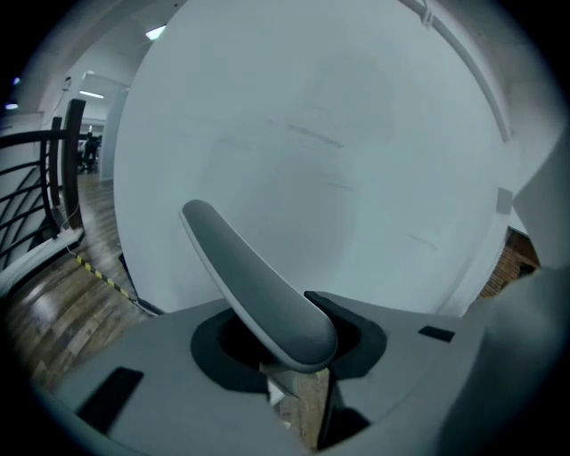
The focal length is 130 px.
> Let me know the depth of the spot at pixel (330, 134).
~27 centimeters
> Distance, the spot at pixel (398, 155) to the spot at pixel (292, 110)?
~31 centimeters
> Does the spot at pixel (292, 110) sit beyond the 60 centimeters mark from the camera? (Y/N)
N
> distance from camera to the spot at pixel (409, 215)?
~35 centimeters
> Give the depth of the spot at pixel (398, 211) relative to the camera.
~34 centimeters
> Depth to the spot at pixel (398, 155), please.
~28 centimeters
